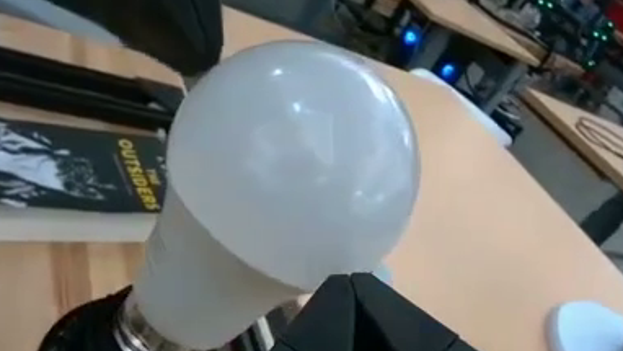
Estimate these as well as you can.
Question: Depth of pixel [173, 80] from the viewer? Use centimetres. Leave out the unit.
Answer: 70.0

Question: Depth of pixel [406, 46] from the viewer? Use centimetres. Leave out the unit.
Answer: 295.8

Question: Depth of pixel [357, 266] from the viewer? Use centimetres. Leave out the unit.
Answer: 12.5

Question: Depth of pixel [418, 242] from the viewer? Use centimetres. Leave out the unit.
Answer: 68.3

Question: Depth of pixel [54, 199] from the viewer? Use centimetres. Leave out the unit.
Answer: 41.4

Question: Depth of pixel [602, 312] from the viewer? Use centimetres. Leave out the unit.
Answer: 73.5

